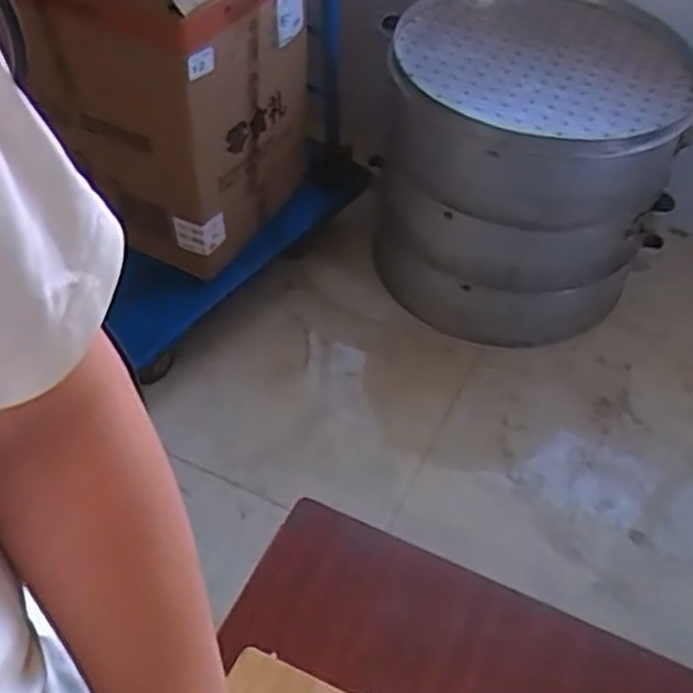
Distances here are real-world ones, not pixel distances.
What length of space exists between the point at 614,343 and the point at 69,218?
5.963ft

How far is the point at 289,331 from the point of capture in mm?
1897

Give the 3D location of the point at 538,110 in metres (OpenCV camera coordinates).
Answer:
(0.399, -0.491, 1.634)

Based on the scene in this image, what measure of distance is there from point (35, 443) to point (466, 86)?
1.499m

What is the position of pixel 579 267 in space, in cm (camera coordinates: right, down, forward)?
(51.4, -17.3, 172.6)

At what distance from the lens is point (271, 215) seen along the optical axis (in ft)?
5.752

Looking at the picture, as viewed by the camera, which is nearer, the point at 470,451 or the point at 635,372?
the point at 470,451

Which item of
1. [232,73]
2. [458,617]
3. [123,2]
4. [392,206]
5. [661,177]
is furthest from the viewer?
[392,206]

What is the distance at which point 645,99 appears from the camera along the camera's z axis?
1712 millimetres

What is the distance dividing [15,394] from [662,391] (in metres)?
1.793

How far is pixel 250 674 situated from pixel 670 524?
131.5 cm

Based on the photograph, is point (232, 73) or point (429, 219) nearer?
point (232, 73)

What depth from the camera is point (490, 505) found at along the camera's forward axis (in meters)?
1.606

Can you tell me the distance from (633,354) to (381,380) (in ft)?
2.104

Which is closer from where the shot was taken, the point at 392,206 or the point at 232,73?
the point at 232,73

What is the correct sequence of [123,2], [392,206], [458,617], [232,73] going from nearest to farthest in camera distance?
[458,617] → [123,2] → [232,73] → [392,206]

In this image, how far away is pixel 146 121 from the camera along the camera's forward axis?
56.89 inches

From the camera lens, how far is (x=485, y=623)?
22.50 inches

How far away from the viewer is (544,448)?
1.679 metres

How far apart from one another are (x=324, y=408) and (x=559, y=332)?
598 millimetres

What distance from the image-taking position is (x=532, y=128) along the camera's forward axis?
1.547m

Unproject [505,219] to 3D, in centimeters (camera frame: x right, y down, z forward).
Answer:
(32.6, -26.0, 161.3)

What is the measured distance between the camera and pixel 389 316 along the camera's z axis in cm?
190.8
